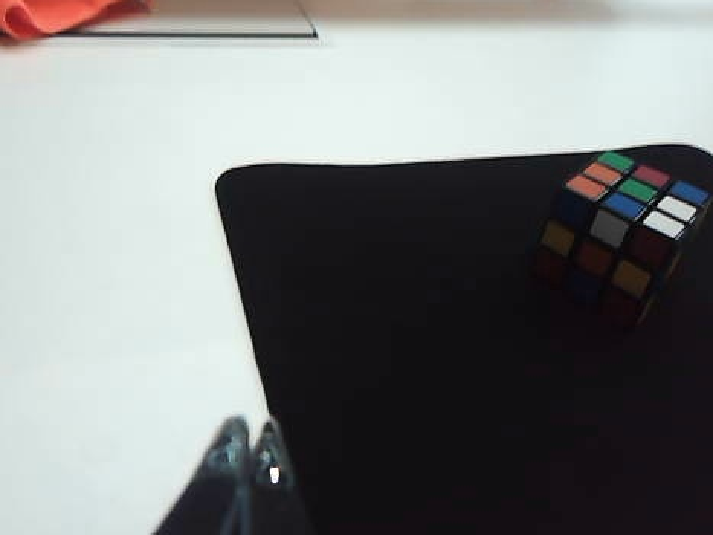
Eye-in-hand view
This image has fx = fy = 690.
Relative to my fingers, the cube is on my right.
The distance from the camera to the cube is three hundred twenty-eight millimetres.
